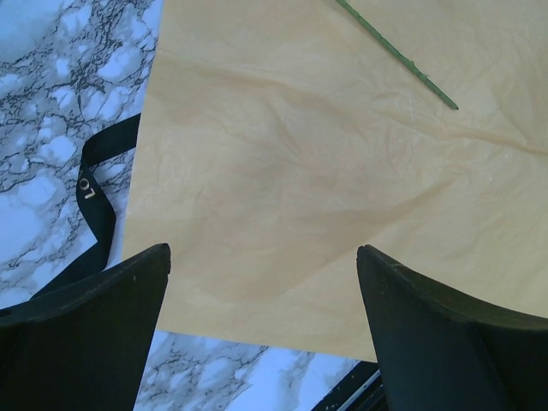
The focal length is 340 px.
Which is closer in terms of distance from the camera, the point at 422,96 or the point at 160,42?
the point at 160,42

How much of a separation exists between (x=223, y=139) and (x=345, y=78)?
12.3 cm

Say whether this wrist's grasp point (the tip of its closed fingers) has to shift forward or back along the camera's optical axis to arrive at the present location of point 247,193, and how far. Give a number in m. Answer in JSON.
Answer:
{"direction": "forward", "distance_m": 0.163}

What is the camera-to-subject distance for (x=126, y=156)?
0.980 feet

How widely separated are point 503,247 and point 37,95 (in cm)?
46.3

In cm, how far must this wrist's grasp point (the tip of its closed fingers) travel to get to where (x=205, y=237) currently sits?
17.9

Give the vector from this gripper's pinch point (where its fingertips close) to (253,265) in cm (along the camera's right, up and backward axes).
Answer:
(-1.6, -3.5, -17.6)

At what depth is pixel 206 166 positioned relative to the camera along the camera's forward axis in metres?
0.305

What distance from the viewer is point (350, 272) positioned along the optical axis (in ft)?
1.101

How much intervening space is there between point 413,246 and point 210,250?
0.201 meters

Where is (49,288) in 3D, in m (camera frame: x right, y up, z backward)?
(-0.214, -0.075, -0.313)

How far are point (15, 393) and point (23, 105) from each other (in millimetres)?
302

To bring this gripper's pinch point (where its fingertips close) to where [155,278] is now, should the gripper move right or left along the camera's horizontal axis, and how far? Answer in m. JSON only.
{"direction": "left", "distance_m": 0.042}

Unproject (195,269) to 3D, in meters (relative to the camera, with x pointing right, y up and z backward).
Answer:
(-0.077, -0.057, -0.322)

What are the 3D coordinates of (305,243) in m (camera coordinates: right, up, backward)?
(0.028, -0.033, -0.326)

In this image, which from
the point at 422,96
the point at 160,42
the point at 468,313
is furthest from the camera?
the point at 422,96

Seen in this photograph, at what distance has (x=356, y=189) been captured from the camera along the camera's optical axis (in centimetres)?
32.0

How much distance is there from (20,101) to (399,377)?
346 mm

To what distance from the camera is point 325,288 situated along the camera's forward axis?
1.103ft

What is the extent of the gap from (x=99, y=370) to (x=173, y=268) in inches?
9.22

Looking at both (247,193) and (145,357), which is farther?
(247,193)

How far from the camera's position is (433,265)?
0.341m

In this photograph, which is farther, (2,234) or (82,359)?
(2,234)

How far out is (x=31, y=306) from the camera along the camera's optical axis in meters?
0.081

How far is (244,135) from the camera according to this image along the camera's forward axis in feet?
0.994

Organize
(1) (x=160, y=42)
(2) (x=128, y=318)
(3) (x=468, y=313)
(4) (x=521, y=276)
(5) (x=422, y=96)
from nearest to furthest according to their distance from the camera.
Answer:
1. (3) (x=468, y=313)
2. (2) (x=128, y=318)
3. (1) (x=160, y=42)
4. (5) (x=422, y=96)
5. (4) (x=521, y=276)

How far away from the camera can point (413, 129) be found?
314mm
